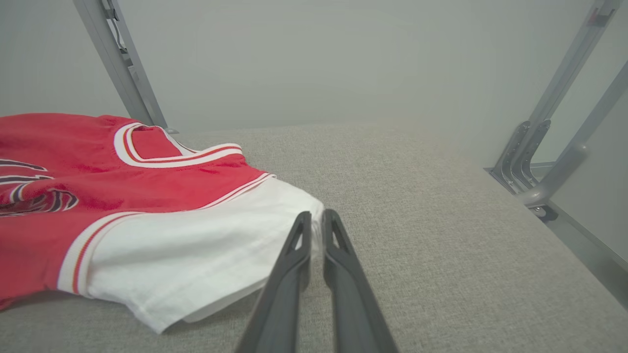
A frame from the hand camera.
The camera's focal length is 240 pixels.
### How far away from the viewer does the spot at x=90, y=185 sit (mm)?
179 mm

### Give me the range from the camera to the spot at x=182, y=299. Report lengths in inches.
5 in

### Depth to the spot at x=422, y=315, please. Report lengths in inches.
5 in

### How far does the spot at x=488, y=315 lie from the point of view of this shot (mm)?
137 mm

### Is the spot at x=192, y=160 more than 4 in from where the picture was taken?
yes

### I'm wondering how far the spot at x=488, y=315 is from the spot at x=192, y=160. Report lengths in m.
0.25 m

